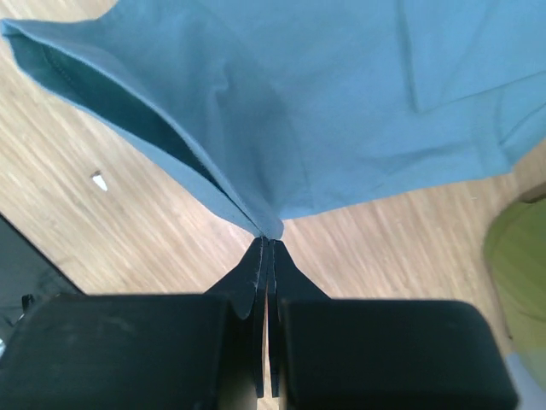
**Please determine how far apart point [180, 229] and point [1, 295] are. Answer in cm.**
~19.5 centimetres

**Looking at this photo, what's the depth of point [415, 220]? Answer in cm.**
~32.9 centimetres

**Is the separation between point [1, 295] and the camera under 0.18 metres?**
nope

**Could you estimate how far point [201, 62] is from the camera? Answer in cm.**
~25.5 centimetres

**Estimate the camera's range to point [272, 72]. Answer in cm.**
~26.7 centimetres

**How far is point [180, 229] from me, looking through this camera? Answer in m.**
~0.318 metres

